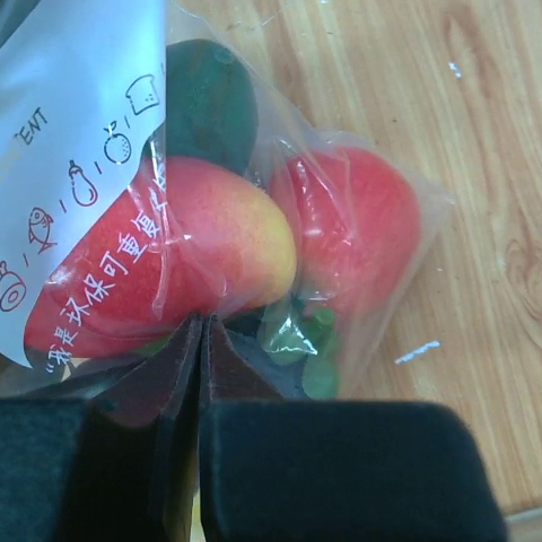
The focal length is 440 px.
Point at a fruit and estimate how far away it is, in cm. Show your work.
Pixel: (223, 260)
Endpoints: (44, 288), (278, 208)
Size in pixels = √((278 − 44)² + (288 − 208)²) = 247 px
Physical size ≈ 8.0 cm
Distance from the camera = focal length × physical size ÷ size in pixels = 440 × 8.0 ÷ 247 = 14.3 cm
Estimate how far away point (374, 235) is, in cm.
18.0
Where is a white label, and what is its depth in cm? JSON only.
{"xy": [62, 112], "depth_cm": 12.5}
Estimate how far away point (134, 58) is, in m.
0.124
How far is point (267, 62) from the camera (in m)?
0.246
